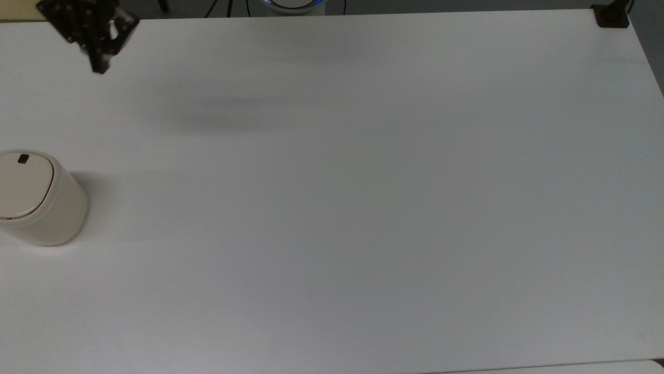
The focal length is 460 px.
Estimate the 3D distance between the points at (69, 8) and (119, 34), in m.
0.06
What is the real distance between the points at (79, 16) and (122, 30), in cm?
5.8
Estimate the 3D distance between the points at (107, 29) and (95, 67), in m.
0.06
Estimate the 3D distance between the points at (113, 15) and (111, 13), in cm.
0.4
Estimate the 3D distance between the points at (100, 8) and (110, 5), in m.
0.01
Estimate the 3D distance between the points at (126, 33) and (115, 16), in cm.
2.3
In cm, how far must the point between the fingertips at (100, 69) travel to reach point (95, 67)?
1.2
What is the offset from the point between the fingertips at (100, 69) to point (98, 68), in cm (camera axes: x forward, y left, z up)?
-1.6, -0.5, -0.2
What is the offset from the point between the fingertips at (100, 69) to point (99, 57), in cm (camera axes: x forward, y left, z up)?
-2.6, -1.1, 1.0
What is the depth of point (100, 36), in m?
0.61
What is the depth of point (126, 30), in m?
0.59
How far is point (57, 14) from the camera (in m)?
0.60
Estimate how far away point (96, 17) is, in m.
0.58
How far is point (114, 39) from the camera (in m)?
0.60
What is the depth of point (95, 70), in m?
0.65
